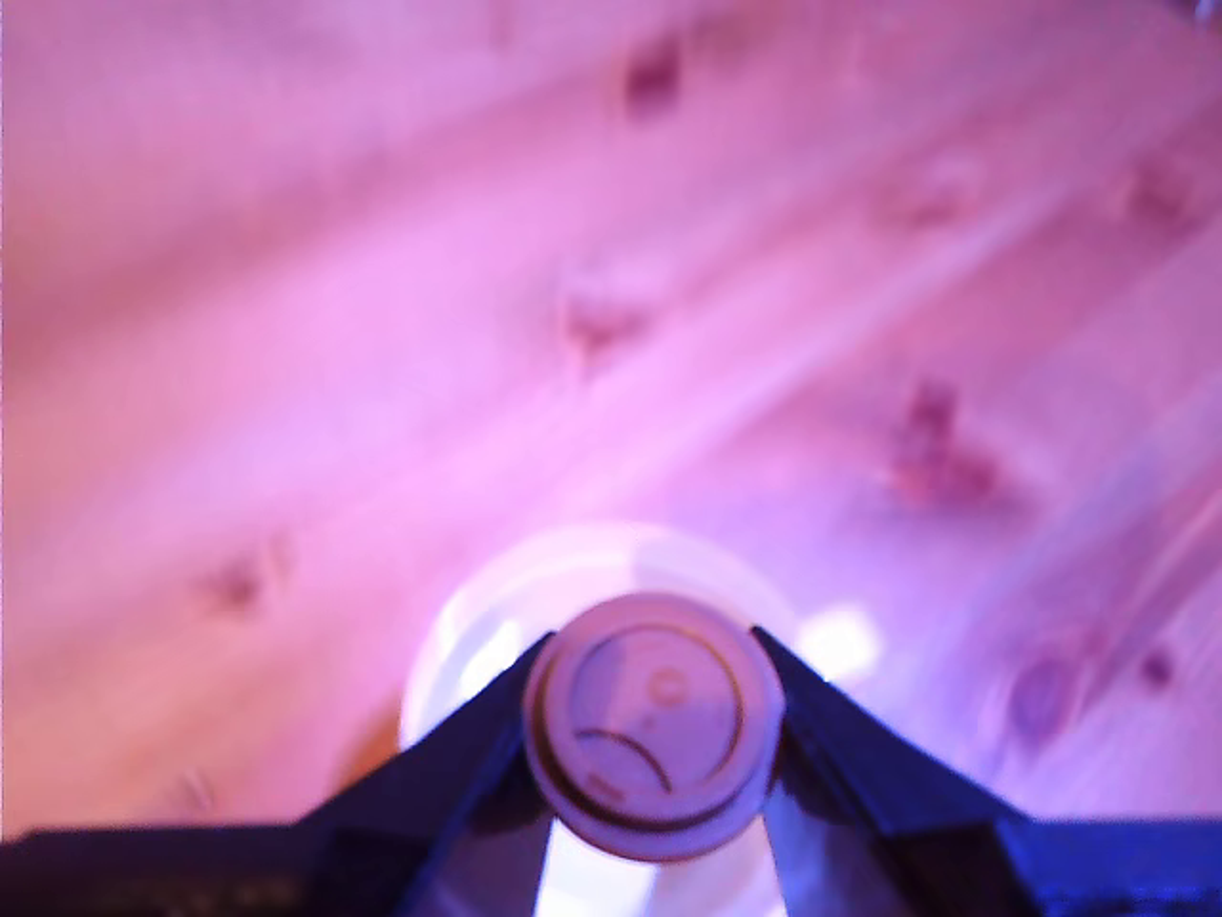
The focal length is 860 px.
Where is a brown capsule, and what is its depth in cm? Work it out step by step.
Location: (653, 723)
Edges: (616, 855), (681, 597)
Apparent size = sqrt((681 - 616)^2 + (855 - 597)^2) = 266 px
True size ≈ 3.0 cm
Depth = focal length * true size / apparent size = 860 * 3.0 / 266 = 9.7 cm
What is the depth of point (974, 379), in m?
0.321
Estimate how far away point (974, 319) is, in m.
0.335
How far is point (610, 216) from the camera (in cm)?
33.9
